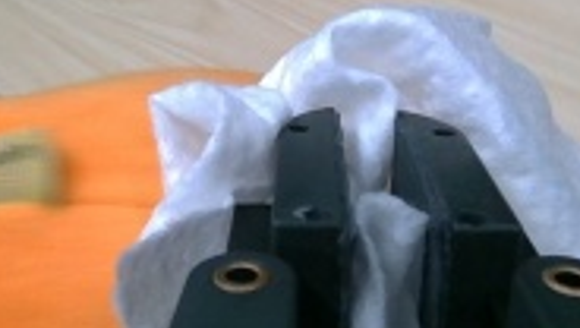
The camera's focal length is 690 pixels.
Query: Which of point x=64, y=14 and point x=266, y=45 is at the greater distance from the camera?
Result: Point x=64, y=14 is farther.
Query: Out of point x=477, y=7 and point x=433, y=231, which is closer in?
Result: Going with point x=433, y=231.
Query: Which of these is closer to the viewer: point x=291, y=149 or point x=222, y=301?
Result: Closer: point x=222, y=301
